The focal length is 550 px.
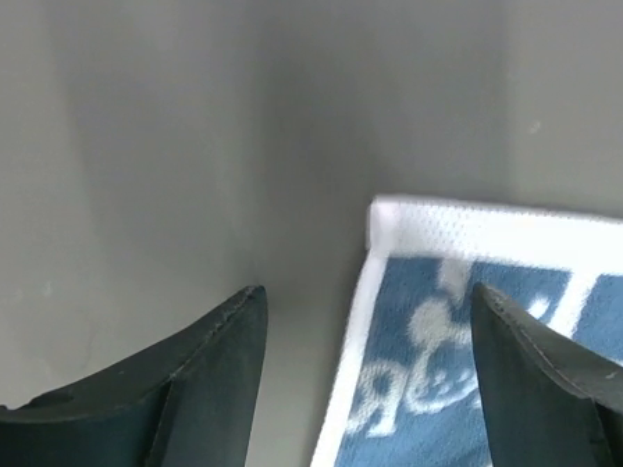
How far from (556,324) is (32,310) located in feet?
0.478

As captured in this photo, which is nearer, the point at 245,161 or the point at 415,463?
the point at 245,161

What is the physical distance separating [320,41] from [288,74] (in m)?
0.011

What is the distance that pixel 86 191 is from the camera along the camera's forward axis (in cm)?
13.8

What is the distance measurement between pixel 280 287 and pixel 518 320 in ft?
0.210

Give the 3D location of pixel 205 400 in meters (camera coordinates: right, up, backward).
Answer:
(-0.019, -0.029, -0.098)

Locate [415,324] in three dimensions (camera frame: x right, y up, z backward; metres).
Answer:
(0.030, -0.026, -0.154)

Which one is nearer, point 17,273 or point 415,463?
point 17,273

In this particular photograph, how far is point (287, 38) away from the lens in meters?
0.129

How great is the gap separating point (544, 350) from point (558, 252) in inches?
2.58

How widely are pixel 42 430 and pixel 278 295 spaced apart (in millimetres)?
98

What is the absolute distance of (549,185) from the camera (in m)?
0.144

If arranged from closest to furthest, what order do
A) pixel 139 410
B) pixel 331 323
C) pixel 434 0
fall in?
pixel 139 410
pixel 434 0
pixel 331 323

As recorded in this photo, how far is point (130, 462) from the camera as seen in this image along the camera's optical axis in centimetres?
6.9

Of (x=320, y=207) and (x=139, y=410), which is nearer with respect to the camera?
(x=139, y=410)

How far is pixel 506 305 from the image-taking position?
0.405 ft

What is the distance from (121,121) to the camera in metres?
0.133

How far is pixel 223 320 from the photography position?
4.62 inches

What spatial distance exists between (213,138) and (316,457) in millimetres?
100

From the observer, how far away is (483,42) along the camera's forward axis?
13.1cm

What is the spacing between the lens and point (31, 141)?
134mm

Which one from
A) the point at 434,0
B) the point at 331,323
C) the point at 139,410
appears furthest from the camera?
the point at 331,323

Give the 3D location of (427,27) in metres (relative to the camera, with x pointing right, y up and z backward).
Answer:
(0.028, 0.050, -0.130)
